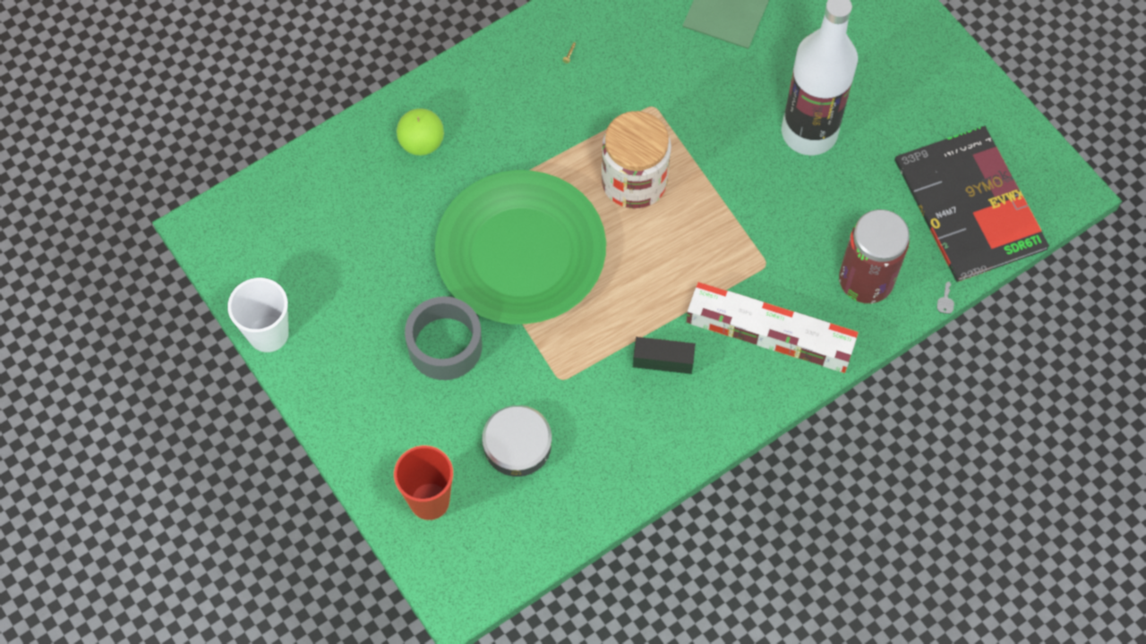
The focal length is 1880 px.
Estimate depth: the jar at (874, 256). In feet, please. 7.5
What is the depth value of pixel (162, 244), in feet? 11.2
The jar at (874, 256) is how far from the key at (945, 301), in feet? 0.6
Pixel (232, 303) and the box at (771, 326): distance, in feet? 2.2
Camera-to-key at (945, 301) range, in feet? 7.9
Depth reading at the box at (771, 326), in feet? 7.8
